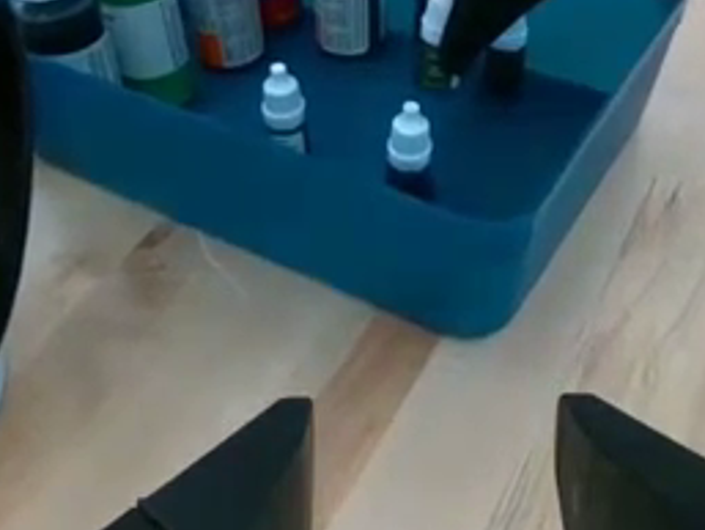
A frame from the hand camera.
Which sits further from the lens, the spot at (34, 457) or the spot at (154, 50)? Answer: The spot at (154, 50).
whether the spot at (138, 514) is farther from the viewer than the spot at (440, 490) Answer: No.
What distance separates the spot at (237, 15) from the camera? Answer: 42.8 centimeters.
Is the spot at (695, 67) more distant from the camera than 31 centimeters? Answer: Yes.
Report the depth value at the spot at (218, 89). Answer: 43.8 centimeters.
